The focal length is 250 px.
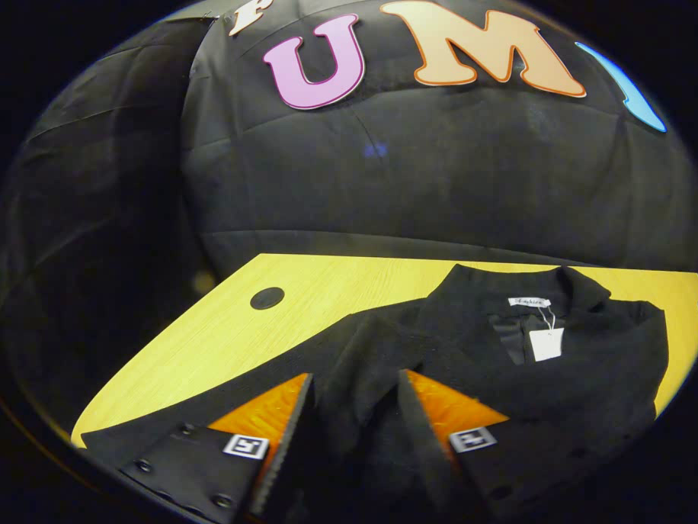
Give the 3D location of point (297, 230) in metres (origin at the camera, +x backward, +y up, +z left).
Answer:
(-0.611, 0.090, 0.126)

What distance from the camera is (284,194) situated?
57.2 cm

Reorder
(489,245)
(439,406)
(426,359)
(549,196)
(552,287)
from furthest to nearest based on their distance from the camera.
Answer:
(489,245) → (549,196) → (552,287) → (426,359) → (439,406)

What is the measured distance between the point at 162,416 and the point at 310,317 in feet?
0.627

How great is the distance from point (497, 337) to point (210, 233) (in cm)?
84.0

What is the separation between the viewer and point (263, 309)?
0.277m

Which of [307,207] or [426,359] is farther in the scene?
[307,207]

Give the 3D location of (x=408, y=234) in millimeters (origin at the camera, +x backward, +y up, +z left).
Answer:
(-506, 66, -123)

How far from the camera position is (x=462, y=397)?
0.091m

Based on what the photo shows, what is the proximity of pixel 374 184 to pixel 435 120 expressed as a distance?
7.61 inches

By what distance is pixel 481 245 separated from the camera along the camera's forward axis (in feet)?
1.446

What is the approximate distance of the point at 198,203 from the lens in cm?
70.4

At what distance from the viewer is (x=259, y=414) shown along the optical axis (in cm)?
8.1

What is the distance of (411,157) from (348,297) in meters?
0.329

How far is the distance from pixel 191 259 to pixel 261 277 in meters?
0.574

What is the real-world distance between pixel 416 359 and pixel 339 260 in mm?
234

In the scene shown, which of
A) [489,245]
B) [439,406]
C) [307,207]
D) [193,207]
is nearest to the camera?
[439,406]

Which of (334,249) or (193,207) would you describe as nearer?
(334,249)

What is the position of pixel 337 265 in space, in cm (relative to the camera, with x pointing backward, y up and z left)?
(-36.6, -0.4, 1.6)

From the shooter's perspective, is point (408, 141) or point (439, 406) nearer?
point (439, 406)

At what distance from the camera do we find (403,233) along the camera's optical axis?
51.1cm

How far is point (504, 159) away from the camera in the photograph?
345 mm

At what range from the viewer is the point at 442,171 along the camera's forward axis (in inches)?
16.36
